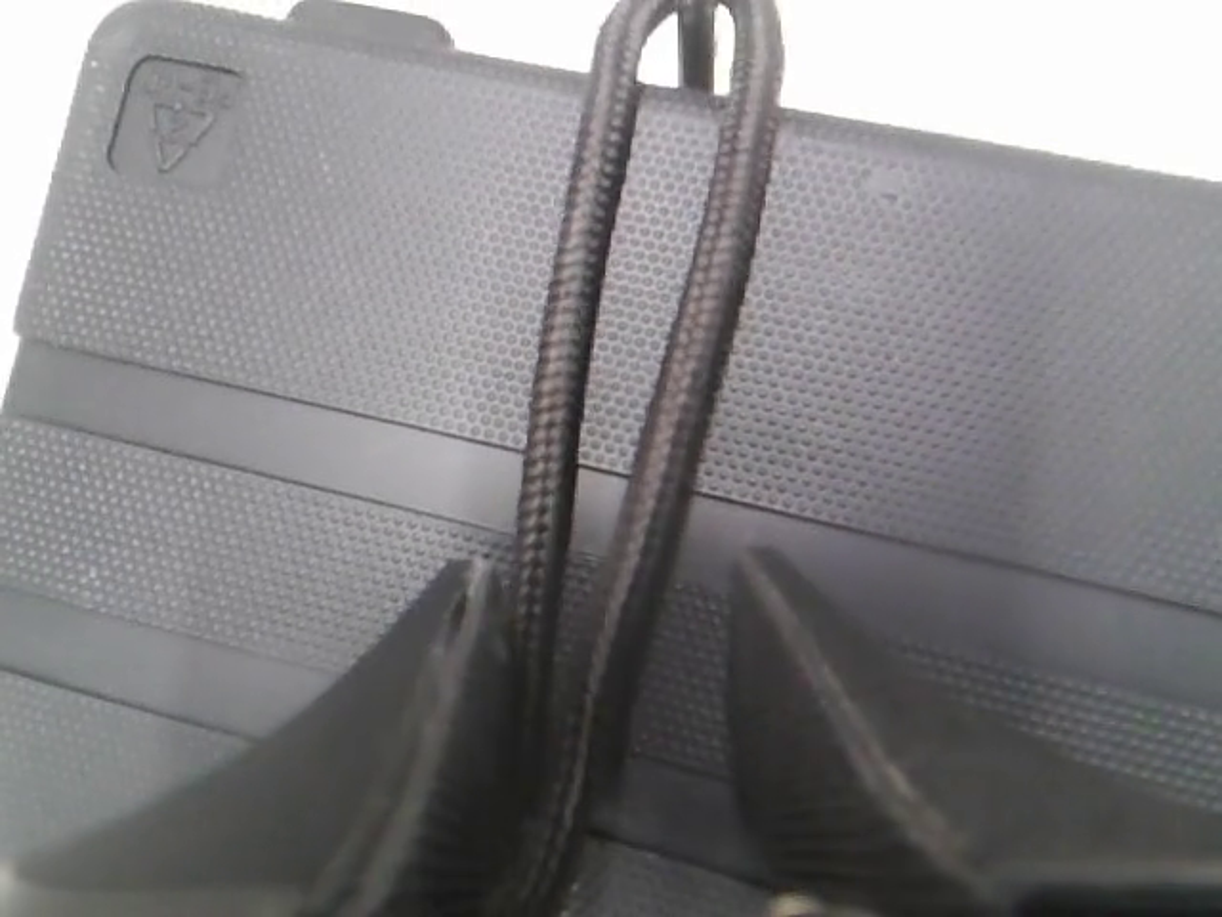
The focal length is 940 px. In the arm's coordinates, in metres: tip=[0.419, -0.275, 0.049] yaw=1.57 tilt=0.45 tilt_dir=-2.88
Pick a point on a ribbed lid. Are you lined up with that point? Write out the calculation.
Ribbed lid: pixel (955, 363)
Spot straight below the gripper: (632, 646)
Error right in the image ≈ 0.046 m
Error up in the image ≈ 0.041 m
Image right, in the arm's axes = (cos(yaw), sin(yaw)) = (cos(1.57), sin(1.57)) = (0.001, 1.000)
Image up, in the arm's axes = (-sin(yaw), cos(yaw)) = (-1.000, 0.001)
Move = error right × image right + error up × image up = 0.046 × (0.001, 1.000) + 0.041 × (-1.000, 0.001) = (-0.041, 0.046) m
New position = tip + move = (0.419, -0.275) + (-0.041, 0.046) = (0.378, -0.229) m
Distance to move = √((-0.041)² + 0.046²) = 0.062 m
Lined up (within 0.02 m)? 0.062 ≥ 0.02, so no
